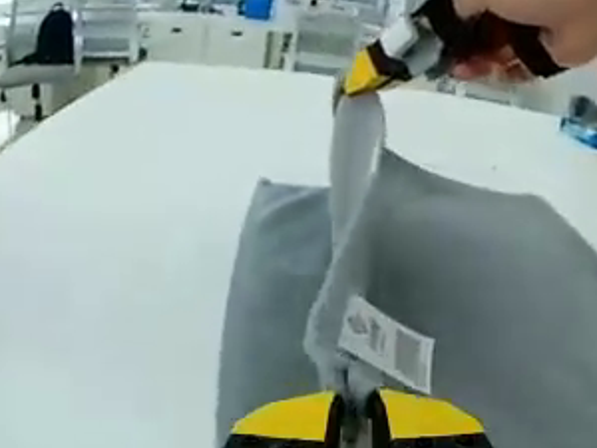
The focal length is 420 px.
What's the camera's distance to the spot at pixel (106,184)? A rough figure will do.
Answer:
Approximately 40cm.
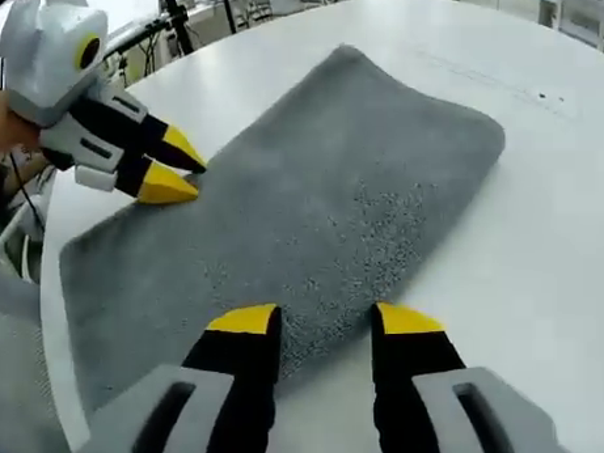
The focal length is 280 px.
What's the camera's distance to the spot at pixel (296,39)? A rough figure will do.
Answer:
Approximately 44cm.
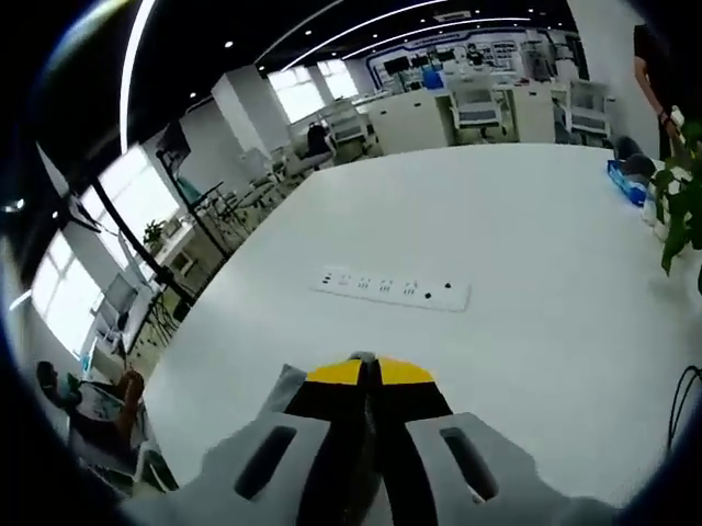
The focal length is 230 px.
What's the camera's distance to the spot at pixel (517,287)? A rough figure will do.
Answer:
Approximately 28cm.
